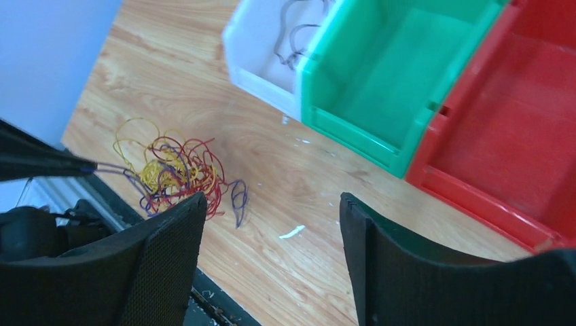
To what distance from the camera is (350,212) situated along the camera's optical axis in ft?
0.40

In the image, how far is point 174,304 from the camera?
0.340ft

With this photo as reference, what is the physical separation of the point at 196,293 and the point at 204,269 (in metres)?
0.05

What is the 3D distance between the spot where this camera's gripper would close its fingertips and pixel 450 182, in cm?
16.1

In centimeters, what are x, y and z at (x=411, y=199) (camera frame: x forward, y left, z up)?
(28.4, -12.4, -3.7)

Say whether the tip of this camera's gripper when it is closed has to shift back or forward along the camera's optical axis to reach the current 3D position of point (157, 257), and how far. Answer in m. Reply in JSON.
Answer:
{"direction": "back", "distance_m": 0.059}

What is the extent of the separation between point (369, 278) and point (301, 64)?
223 millimetres

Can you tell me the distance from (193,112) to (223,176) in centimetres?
11.9

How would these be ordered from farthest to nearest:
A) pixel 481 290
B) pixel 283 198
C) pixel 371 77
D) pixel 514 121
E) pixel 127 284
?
pixel 283 198, pixel 371 77, pixel 514 121, pixel 127 284, pixel 481 290

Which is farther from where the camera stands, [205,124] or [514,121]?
[205,124]

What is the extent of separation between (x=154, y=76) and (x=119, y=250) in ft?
1.62

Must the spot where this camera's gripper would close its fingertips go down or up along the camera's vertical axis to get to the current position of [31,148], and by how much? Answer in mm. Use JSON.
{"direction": "up", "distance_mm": 28}

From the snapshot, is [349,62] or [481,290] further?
[349,62]

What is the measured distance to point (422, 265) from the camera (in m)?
0.06

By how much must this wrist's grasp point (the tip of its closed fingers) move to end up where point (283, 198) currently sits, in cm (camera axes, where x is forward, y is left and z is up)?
(19.9, -0.4, -2.5)

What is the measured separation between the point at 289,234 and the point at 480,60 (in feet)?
0.80

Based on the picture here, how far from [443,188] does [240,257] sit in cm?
24.2

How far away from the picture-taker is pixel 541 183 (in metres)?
0.24

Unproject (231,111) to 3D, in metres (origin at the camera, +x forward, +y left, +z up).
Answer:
(0.408, 0.074, 0.069)

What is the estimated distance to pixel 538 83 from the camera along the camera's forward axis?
0.25 metres

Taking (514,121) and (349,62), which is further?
(349,62)

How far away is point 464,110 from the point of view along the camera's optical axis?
25.1 cm

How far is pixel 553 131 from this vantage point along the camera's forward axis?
242 millimetres

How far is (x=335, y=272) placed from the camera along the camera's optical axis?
30.6 centimetres

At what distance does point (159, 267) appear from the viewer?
91 millimetres

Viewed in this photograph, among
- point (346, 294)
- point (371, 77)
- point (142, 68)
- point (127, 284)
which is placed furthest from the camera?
point (142, 68)

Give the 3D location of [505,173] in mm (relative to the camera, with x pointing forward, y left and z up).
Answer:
(252, -191, -11)
